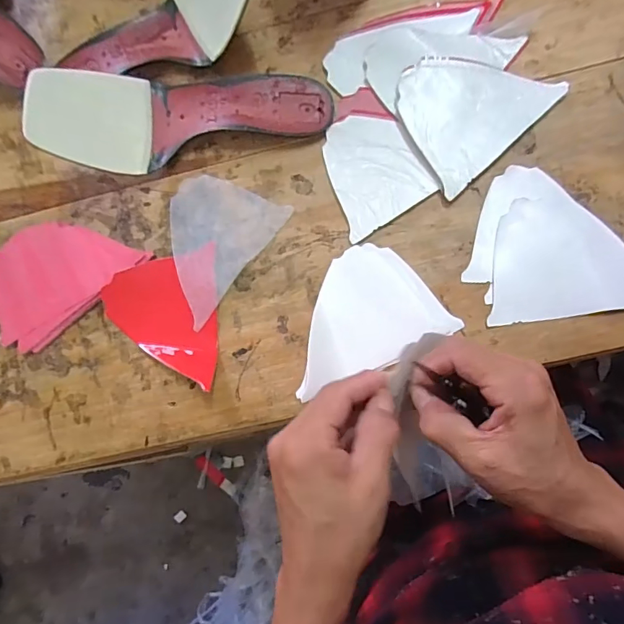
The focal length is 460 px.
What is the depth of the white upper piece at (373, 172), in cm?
40.3
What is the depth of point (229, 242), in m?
0.408
